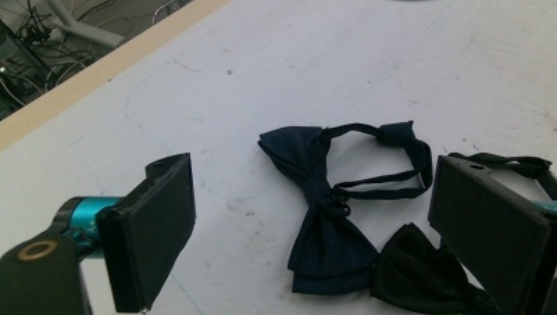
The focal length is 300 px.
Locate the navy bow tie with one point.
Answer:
[327, 232]

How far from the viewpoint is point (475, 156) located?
0.197 meters

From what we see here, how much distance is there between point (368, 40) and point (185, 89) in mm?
175

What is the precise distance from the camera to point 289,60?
277mm

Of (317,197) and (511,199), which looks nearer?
(511,199)

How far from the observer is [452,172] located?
3.52 inches

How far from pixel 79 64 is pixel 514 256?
1.664 m

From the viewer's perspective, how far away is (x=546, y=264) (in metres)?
0.061

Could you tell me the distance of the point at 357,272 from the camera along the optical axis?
0.542ft

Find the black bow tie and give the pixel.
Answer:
(422, 279)

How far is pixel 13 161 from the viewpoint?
253 mm

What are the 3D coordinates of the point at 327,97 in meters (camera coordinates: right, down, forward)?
(0.040, -0.049, 0.247)

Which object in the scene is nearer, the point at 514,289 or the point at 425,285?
the point at 514,289

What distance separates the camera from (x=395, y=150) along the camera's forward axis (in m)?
0.212

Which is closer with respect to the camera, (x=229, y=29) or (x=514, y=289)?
(x=514, y=289)

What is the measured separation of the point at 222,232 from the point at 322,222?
0.067 metres

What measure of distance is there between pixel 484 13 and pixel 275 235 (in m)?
0.285

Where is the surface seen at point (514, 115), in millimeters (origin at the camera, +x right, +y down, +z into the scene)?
(172, -30, 215)

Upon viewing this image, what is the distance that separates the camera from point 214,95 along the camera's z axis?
265 mm
